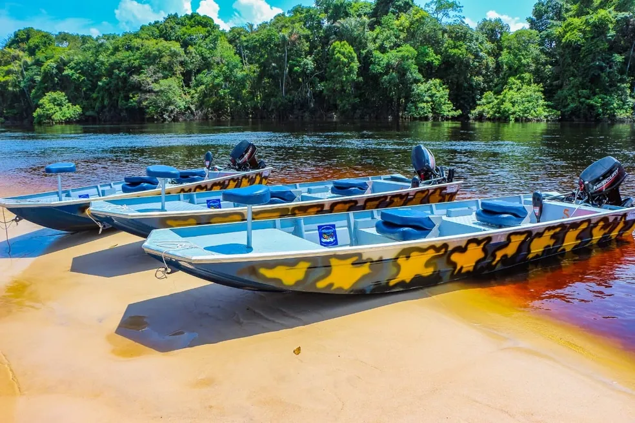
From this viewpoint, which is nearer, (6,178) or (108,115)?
(6,178)

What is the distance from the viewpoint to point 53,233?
950 cm

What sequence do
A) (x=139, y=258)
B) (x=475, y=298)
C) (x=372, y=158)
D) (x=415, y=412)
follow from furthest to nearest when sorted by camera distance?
(x=372, y=158) → (x=139, y=258) → (x=475, y=298) → (x=415, y=412)

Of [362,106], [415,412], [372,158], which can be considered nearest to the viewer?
[415,412]

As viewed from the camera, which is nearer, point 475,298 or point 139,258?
point 475,298

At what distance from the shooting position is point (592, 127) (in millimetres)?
39375

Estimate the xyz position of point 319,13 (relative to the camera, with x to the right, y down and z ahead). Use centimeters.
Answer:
(28, -2430, 5531)

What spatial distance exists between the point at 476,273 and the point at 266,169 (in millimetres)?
7528

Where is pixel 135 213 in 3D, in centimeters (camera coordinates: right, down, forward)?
(-295, 3, 731)

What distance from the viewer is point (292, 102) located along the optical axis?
59438 millimetres

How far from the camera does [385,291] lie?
6098mm

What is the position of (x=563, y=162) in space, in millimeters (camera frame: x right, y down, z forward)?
(10712, -2120, 19656)

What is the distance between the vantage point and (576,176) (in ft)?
54.4

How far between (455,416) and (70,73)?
76.6 meters

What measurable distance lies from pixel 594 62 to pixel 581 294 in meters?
48.8

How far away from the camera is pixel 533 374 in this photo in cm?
441

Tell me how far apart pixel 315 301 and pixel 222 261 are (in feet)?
5.62

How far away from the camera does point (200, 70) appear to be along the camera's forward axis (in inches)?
2640

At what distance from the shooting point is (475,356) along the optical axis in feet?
15.5

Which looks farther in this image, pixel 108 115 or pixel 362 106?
pixel 108 115

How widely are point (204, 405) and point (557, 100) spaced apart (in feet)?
180

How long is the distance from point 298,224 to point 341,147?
20.9 meters

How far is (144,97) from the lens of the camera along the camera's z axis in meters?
60.8
